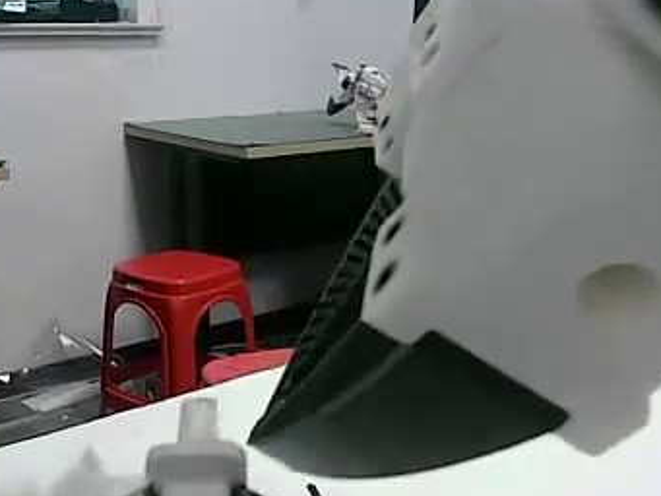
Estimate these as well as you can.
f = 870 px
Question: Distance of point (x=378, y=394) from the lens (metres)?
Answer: About 0.139 metres.

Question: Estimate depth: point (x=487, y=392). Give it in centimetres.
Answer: Roughly 12.9 centimetres.

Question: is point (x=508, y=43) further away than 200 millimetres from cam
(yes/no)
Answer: no

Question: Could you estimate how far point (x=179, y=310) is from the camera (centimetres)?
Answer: 193.4 centimetres.

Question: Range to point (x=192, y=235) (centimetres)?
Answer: It's roughly 228.1 centimetres from the lens.

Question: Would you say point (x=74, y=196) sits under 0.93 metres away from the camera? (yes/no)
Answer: no

